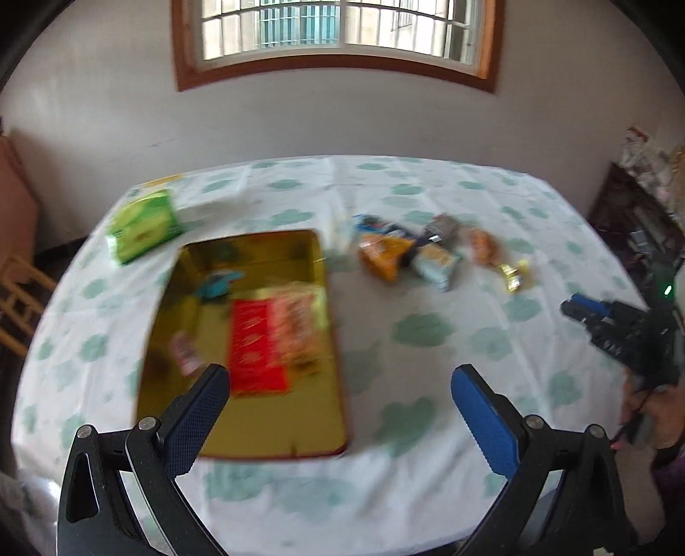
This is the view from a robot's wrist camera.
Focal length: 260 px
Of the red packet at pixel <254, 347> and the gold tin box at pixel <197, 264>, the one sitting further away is the gold tin box.
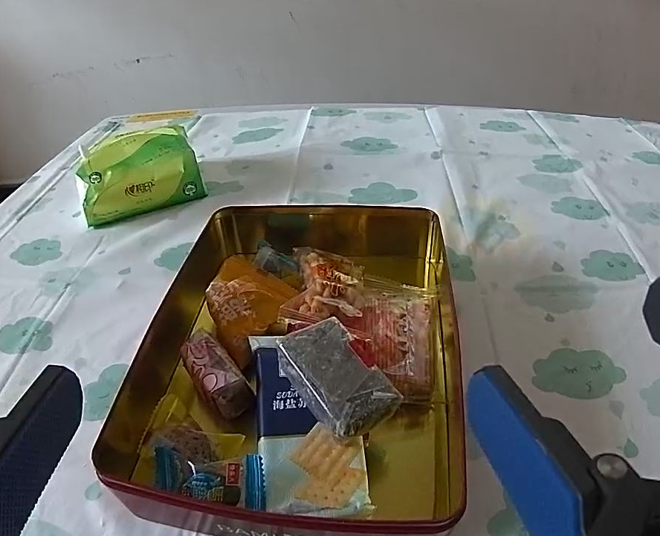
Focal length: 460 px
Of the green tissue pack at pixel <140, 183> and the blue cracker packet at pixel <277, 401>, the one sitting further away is the green tissue pack.
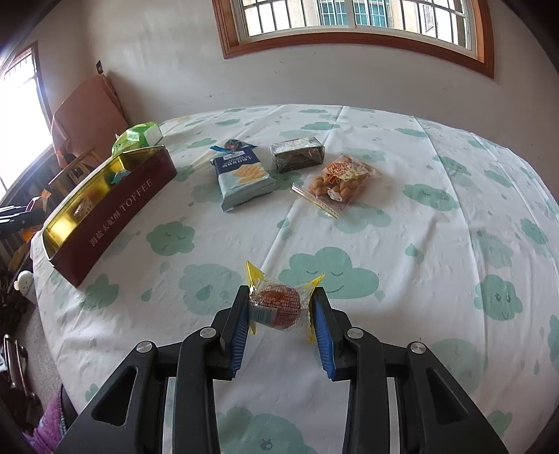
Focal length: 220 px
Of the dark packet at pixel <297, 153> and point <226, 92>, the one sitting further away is point <226, 92>.
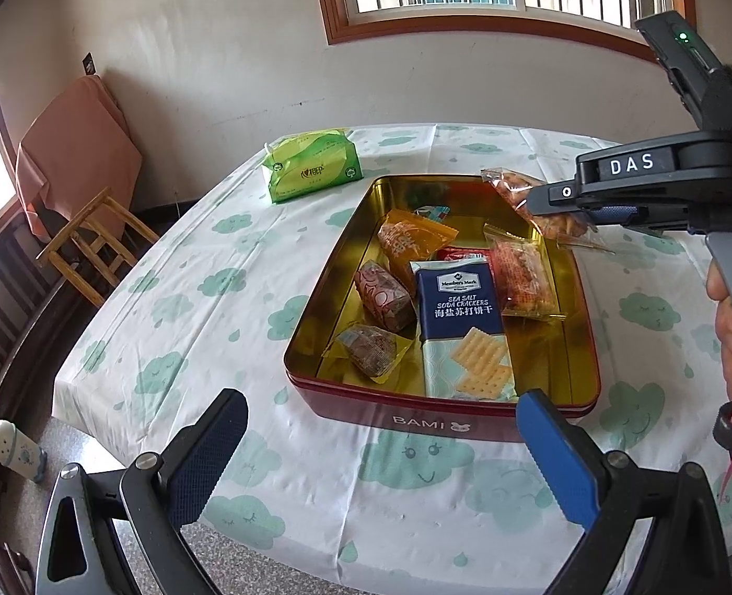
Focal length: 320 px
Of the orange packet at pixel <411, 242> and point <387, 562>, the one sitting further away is the orange packet at pixel <411, 242>.
